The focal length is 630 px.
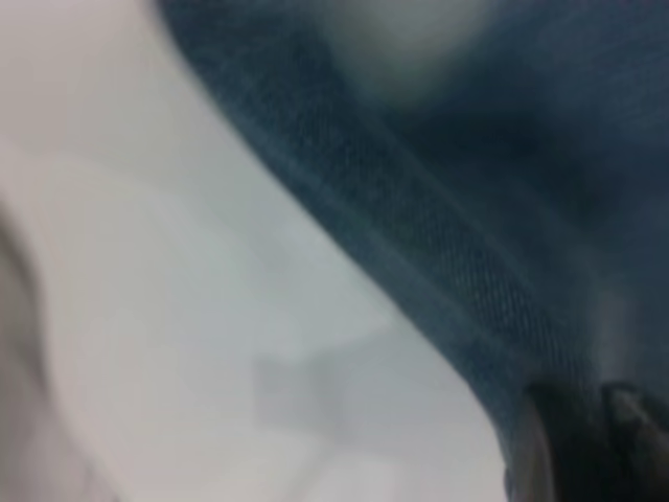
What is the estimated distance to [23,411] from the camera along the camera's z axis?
0.211m

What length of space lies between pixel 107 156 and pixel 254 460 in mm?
108

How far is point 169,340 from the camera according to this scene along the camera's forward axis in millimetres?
204

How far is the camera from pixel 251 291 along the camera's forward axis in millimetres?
199

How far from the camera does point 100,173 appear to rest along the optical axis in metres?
0.192

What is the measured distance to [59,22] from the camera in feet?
0.593

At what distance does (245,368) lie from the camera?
8.09 inches

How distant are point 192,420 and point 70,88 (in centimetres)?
11.0

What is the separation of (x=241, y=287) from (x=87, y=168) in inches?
2.28

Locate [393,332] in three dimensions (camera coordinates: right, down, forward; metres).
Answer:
(0.020, 0.024, 0.201)

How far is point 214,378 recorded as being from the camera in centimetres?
20.6

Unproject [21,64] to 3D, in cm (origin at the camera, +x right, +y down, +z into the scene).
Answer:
(-8.8, -5.5, 18.4)

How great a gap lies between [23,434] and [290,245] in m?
0.110

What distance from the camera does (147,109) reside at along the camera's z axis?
0.186 metres

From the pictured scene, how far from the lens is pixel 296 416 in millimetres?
209

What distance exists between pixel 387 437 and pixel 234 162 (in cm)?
10.2

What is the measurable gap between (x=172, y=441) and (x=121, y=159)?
94 mm

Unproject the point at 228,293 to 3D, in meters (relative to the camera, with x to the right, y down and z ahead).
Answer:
(-0.032, 0.012, 0.200)
